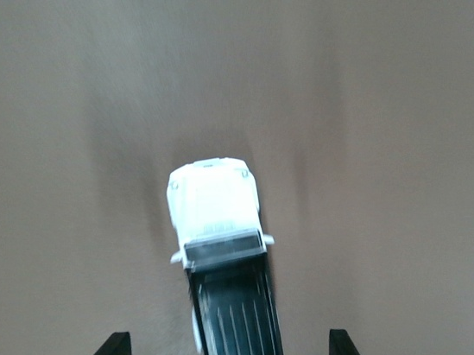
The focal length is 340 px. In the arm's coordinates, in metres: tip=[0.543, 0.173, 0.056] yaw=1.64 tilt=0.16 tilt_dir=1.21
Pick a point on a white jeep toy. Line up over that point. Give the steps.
White jeep toy: pixel (224, 284)
Where the gripper would land: (231, 335)
Offset right in the image ≈ -0.002 m
Offset up in the image ≈ 0.026 m
Image right, in the arm's axes = (cos(yaw), sin(yaw)) = (cos(1.64), sin(1.64)) = (-0.069, 0.998)
Image up, in the arm's axes = (-sin(yaw), cos(yaw)) = (-0.998, -0.069)
Move = offset right × image right + offset up × image up = -0.002 × (-0.069, 0.998) + 0.026 × (-0.998, -0.069) = (-0.026, -0.004) m
Goal = tip + move = (0.543, 0.173) + (-0.026, -0.004) = (0.517, 0.169) m
Length of the move = √((-0.026)² + (-0.004)²) = 0.026 m
Already lined up (within 0.02 m)? 0.026 ≥ 0.02, so no
